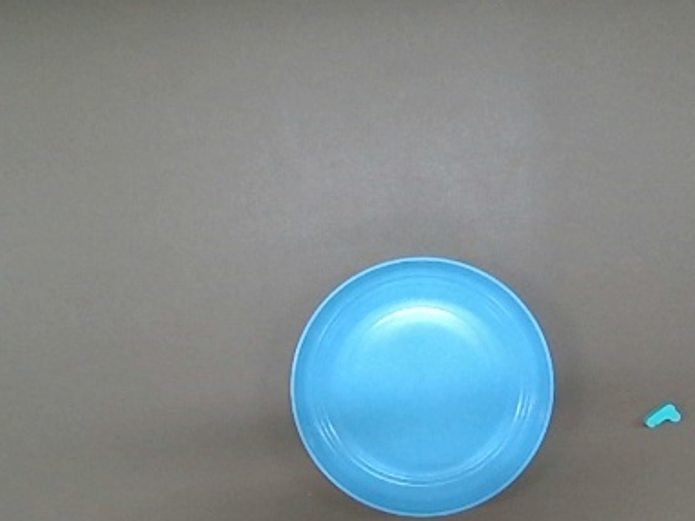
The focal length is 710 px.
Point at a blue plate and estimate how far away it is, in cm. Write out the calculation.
Pixel: (420, 380)
Edge pixels: (291, 387), (552, 387)
Apparent size = 552 - 291 = 261 px
Actual size: about 19.6 cm
Distance from the camera = focal length * actual size / apparent size = 710 * 19.6 / 261 = 53.3 cm
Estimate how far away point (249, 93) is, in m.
0.532
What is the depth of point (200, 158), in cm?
53.7
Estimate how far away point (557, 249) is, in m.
0.541
